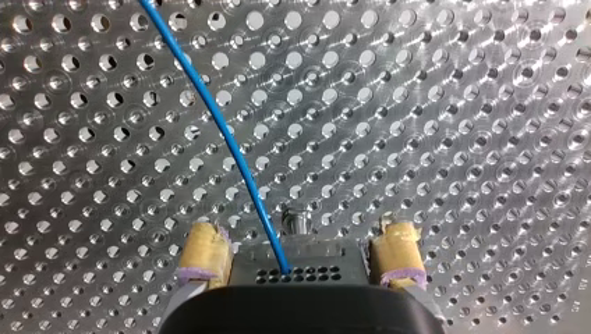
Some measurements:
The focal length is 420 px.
### How far does the point at (261,227) lie from the point of view of this shot? (in centimetres) Leave out the unit.
27.0

### Who is nearer to the camera, the point at (491,219) or the point at (24,48)?
point at (24,48)

### Distance of the point at (167,142) from camera < 60 centimeters? True or false?
true

### Find the distance between the point at (448,27) and the camera. (in centimetres) Leave out the unit.
22.3

